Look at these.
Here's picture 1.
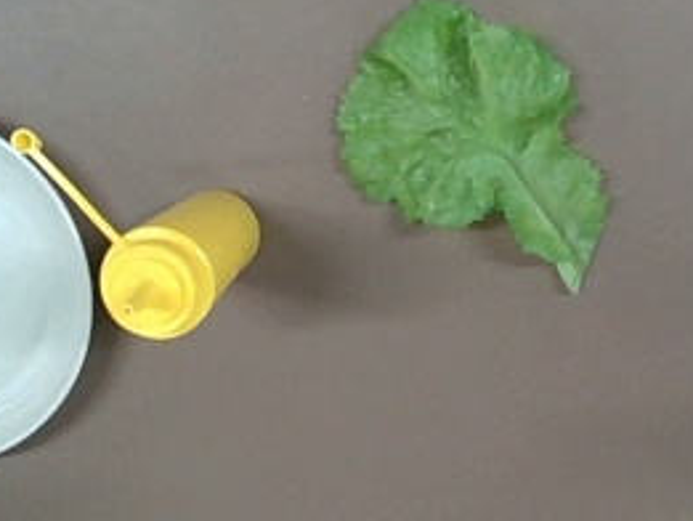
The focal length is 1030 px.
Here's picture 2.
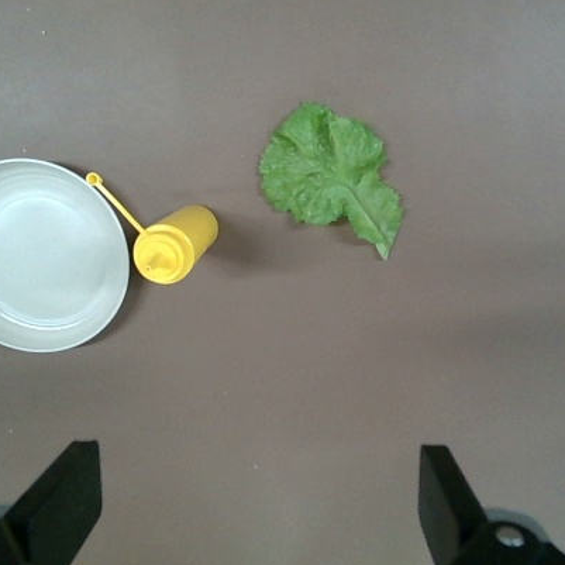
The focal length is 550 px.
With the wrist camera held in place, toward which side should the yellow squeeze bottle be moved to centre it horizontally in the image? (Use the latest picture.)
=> right
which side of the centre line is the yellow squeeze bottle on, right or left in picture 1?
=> left
